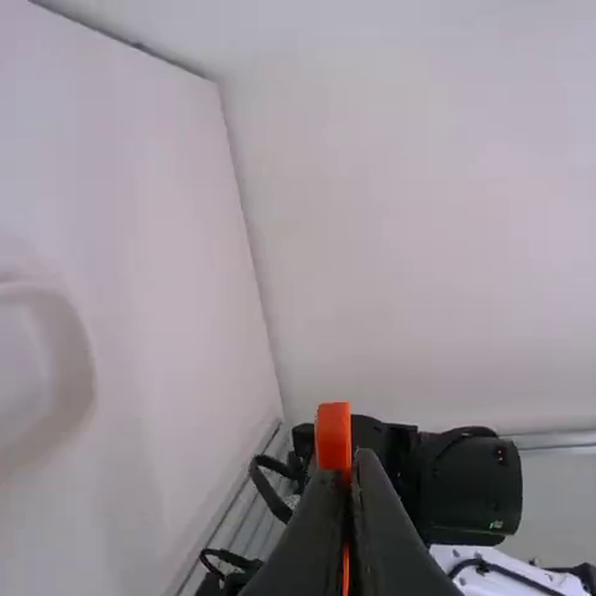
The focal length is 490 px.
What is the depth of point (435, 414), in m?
1.005
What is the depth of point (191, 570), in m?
0.615
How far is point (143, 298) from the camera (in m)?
0.606
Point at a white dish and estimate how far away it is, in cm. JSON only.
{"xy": [15, 369], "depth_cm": 41.0}
